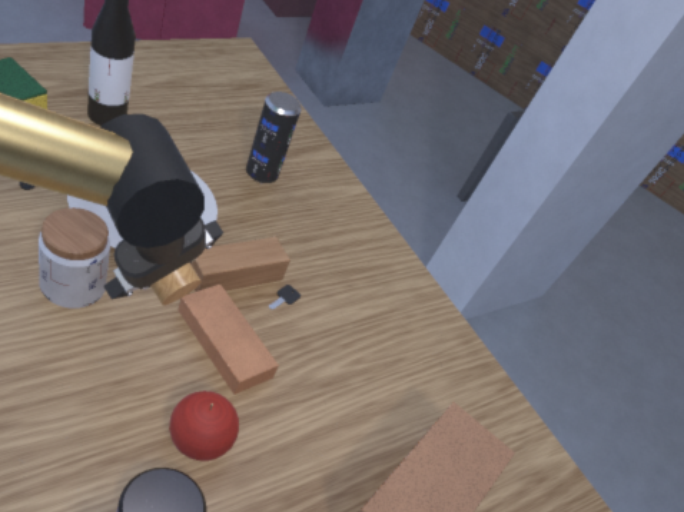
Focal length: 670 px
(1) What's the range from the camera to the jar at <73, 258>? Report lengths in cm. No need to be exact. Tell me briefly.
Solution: The camera is 71 cm from the jar at <73, 258>.
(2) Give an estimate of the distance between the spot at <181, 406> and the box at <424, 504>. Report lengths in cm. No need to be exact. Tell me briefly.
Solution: That's roughly 26 cm.
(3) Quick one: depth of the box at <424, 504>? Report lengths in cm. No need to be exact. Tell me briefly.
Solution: About 65 cm from the camera.
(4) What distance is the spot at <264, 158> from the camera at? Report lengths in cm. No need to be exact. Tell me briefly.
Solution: It's roughly 101 cm from the lens.
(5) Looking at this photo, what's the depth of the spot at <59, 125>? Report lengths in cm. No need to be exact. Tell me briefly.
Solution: About 39 cm.
